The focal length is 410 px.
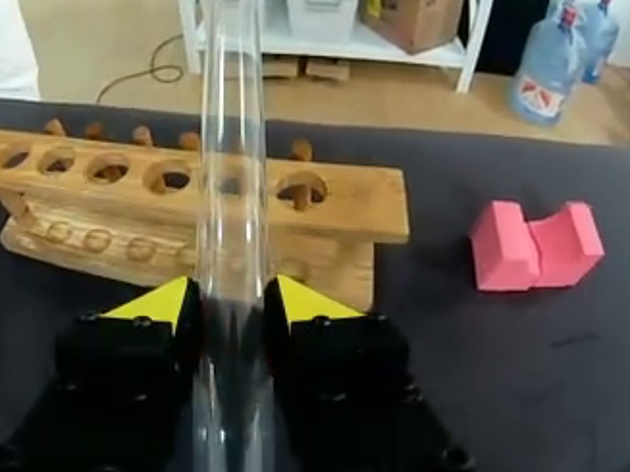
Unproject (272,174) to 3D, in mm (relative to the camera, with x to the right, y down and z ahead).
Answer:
(-18, -27, 175)

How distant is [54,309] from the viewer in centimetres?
21.0

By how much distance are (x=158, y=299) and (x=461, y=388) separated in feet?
0.599

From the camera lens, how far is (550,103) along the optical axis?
1383mm

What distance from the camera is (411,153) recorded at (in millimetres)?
307

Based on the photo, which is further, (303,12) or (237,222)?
(303,12)

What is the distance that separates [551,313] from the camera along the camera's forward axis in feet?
0.779

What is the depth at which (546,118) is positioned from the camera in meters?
1.442

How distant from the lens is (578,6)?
138.8 cm

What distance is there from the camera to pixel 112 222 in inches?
9.11

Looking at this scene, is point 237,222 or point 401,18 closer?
point 237,222

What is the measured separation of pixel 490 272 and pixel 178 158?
188 mm

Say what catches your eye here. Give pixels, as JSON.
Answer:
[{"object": "clear test tube", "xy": [232, 164]}]

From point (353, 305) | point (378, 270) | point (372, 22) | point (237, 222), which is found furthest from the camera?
point (372, 22)

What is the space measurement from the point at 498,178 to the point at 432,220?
76 millimetres

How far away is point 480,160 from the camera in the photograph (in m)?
0.308

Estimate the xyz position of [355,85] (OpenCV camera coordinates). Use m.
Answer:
(0.172, -0.588, 1.542)

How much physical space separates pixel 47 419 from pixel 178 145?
265mm
